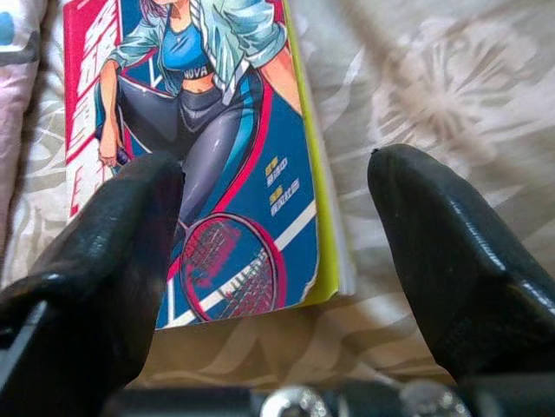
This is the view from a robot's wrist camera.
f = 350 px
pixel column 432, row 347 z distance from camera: 7.2 centimetres
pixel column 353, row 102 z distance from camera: 13.6 centimetres
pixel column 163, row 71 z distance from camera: 16.8 centimetres
